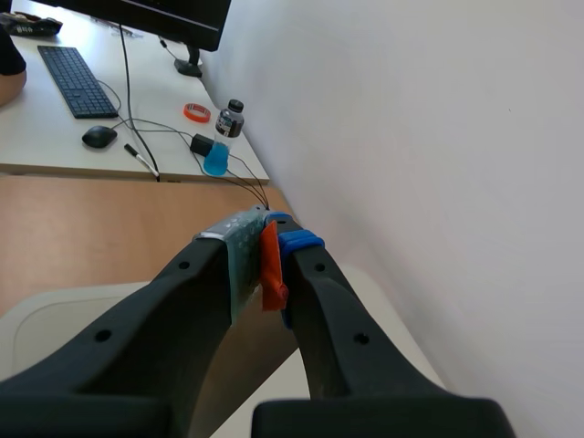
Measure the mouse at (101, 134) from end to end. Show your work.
Real size ~ 7.0 cm
Endpoints: (89, 146), (108, 128)
Apparent size = sqrt((108 - 89)**2 + (146 - 128)**2) = 26 px
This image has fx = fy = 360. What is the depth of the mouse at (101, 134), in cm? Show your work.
Distance = focal length * real size / apparent size = 360 * 7.0 / 26 = 96.9 cm
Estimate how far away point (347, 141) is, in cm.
87.6
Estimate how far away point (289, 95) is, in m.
1.06
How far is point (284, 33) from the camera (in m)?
1.07
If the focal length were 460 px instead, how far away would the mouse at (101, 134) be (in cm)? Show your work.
Distance = focal length * real size / apparent size = 460 * 7.0 / 26 = 123.8 cm
